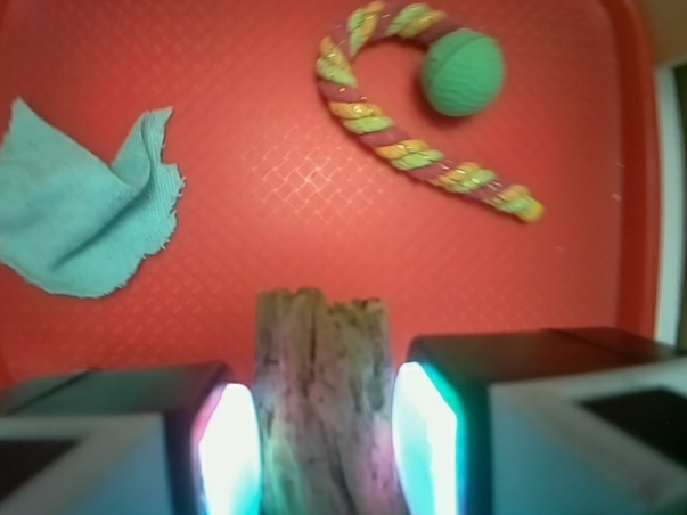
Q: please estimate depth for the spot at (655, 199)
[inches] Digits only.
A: 8.5
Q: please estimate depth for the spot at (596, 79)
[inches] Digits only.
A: 8.7
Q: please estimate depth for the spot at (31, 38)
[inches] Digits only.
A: 7.2
